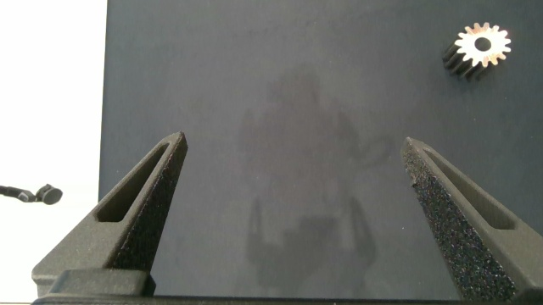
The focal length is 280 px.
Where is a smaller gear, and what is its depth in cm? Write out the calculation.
Location: (479, 47)
Edges: (459, 38), (496, 65)
Size in pixels = sqrt((496 - 459)**2 + (65 - 38)**2) = 46 px
True size ~ 4.5 cm
Depth = focal length * true size / size in pixels = 280 * 4.5 / 46 = 27.4 cm
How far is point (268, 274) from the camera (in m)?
0.295
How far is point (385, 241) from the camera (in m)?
0.286
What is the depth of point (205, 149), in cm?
33.6
